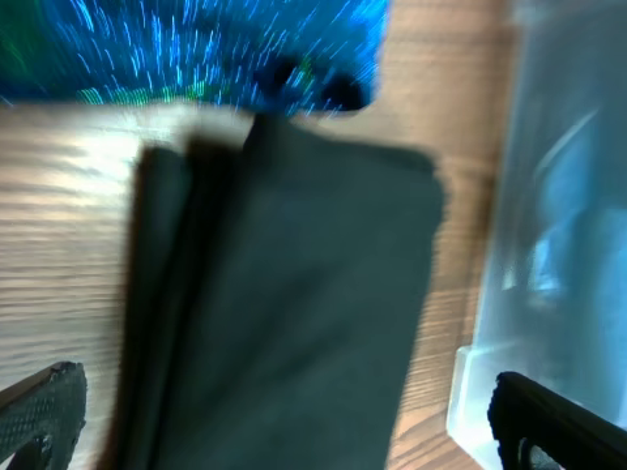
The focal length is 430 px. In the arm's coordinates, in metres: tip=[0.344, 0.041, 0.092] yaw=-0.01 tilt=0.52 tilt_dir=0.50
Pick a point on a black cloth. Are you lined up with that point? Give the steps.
Black cloth: at (268, 341)
Where the gripper would land: (211, 305)
Offset right in the image ≈ 0.020 m
Offset up in the image ≈ -0.017 m
Image right, in the arm's axes = (cos(yaw), sin(yaw)) = (cos(-0.01), sin(-0.01)) = (1.000, -0.010)
Image up, in the arm's axes = (-sin(yaw), cos(yaw)) = (0.010, 1.000)
Move = offset right × image right + offset up × image up = 0.020 × (1.000, -0.010) + (-0.017) × (0.010, 1.000) = (0.020, -0.017) m
Target = tip + move = (0.344, 0.041) + (0.020, -0.017) = (0.364, 0.024) m
Distance to move = √(0.020² + (-0.017)²) = 0.026 m
Lined up (within 0.02 m)? 0.026 ≥ 0.02, so no
